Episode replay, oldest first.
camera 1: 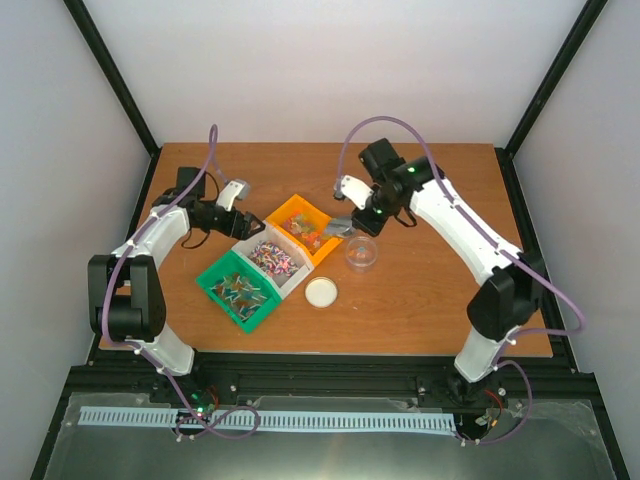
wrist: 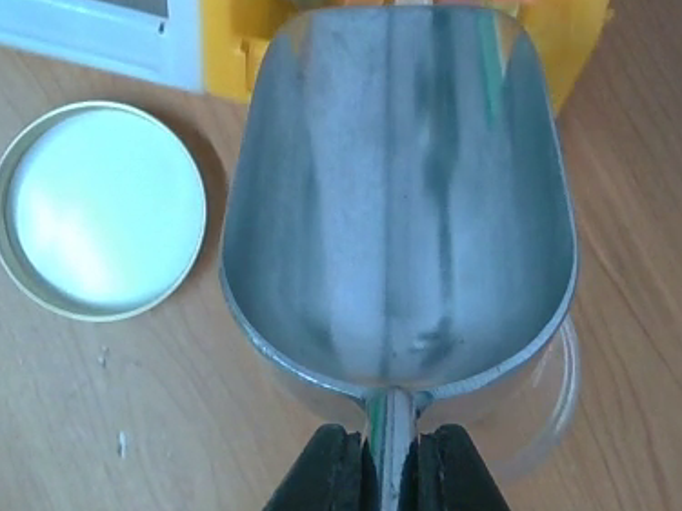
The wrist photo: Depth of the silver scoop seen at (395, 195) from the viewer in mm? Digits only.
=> 113
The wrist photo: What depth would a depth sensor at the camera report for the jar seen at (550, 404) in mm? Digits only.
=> 289
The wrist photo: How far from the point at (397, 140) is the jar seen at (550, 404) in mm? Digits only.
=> 203
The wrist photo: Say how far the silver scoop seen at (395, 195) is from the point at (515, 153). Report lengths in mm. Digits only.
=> 22
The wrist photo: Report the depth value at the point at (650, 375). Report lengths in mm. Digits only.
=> 286
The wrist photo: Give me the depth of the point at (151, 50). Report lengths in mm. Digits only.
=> 246
